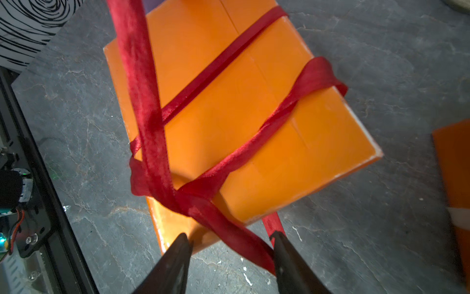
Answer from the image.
Prompt: Please give the horizontal and the vertical move that line up the jaws with the bigger orange box at [323, 145]. No need to be exact. Don't use digits.
Response: five centimetres right, five centimetres up

Prompt: Along the line the hand is pointing, how far ahead of the fingertips does the bigger orange box at [323, 145] lie? No need to be exact. Don't use digits.
Response: two centimetres

